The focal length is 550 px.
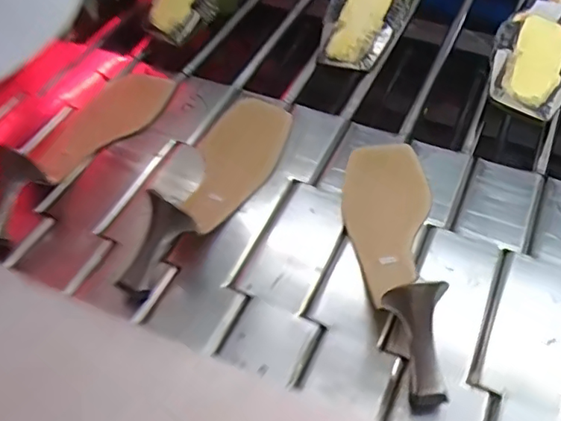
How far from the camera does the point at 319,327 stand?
16.32 inches

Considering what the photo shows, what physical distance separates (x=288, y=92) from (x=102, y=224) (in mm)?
239

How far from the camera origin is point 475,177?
19.87 inches

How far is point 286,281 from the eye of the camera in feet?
1.422

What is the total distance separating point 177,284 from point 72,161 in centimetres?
17.5

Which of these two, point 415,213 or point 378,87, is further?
point 378,87

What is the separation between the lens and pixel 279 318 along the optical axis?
41.6cm

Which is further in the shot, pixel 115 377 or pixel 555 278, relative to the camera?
pixel 555 278

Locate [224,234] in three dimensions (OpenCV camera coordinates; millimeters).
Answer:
(-47, 21, 465)

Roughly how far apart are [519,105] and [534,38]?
2.81 inches

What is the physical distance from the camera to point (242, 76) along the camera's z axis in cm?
60.2

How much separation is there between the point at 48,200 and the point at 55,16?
0.176 metres

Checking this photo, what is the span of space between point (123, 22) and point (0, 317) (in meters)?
0.460

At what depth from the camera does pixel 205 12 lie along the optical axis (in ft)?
2.010

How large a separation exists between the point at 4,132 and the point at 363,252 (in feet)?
1.448

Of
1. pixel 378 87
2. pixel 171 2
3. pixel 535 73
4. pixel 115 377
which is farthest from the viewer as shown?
pixel 378 87

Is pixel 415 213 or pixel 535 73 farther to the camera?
pixel 535 73

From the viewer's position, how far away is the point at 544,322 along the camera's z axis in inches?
16.17

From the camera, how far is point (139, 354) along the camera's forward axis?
343mm

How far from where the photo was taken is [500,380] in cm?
38.3

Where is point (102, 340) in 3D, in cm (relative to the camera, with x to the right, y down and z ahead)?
(-11.3, 8.2, 34.6)

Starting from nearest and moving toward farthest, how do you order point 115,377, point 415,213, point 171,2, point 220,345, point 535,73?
point 115,377 → point 220,345 → point 415,213 → point 535,73 → point 171,2

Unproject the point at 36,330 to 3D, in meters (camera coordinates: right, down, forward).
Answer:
(-0.154, 0.076, 0.345)
